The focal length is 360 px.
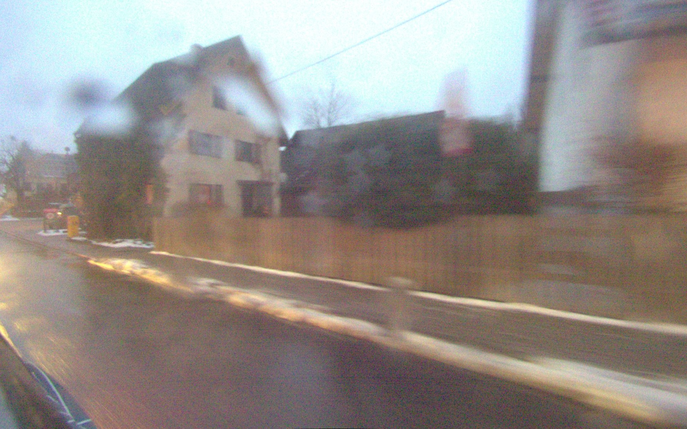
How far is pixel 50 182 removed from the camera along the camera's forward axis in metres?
74.5

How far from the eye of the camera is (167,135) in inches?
660

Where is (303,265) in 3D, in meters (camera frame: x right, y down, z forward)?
(-0.76, 1.11, 7.76)

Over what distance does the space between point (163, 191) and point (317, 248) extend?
12.4 metres

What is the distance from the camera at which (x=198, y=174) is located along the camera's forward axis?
18.3m

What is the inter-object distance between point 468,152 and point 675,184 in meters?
2.46

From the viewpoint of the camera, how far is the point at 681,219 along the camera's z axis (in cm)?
393

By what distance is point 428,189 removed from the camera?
5.61 meters

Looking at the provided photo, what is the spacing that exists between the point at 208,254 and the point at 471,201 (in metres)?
7.67

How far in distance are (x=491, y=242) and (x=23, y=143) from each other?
275 feet

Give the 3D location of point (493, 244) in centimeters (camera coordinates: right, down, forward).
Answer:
(224, 44, 514)

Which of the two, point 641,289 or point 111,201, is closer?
point 641,289

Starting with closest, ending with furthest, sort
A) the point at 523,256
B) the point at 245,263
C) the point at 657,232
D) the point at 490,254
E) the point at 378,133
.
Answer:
the point at 657,232, the point at 523,256, the point at 490,254, the point at 378,133, the point at 245,263

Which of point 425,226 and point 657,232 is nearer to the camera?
point 657,232

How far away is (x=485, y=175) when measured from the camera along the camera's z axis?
559cm

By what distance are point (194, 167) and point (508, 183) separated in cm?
1608

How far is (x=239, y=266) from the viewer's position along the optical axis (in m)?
9.20

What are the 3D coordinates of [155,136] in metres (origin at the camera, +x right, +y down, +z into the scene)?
(-8.51, -3.51, 16.65)

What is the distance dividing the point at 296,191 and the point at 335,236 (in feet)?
66.1

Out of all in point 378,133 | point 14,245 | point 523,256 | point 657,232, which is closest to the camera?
point 657,232

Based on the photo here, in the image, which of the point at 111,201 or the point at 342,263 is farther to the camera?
the point at 111,201

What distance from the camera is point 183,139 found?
1761 centimetres

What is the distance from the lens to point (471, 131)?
18.3 feet
